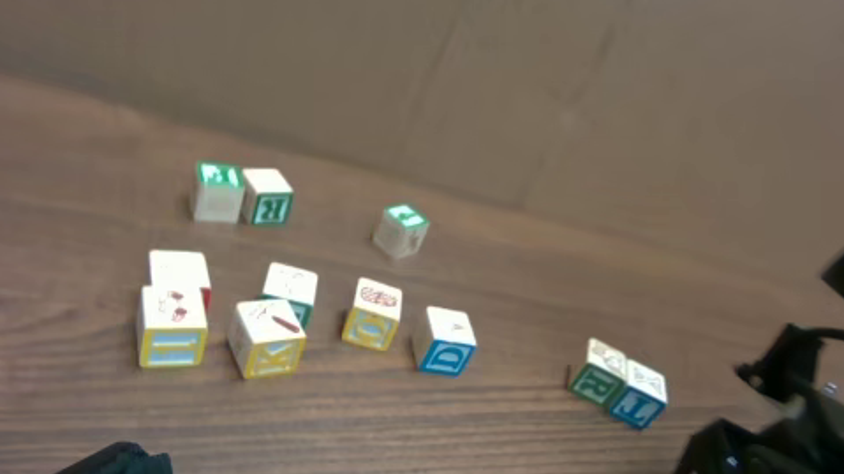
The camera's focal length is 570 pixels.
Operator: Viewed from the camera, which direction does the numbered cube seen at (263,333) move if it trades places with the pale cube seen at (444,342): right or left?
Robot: right
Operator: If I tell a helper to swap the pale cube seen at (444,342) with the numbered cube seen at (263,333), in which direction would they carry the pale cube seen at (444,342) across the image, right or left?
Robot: left
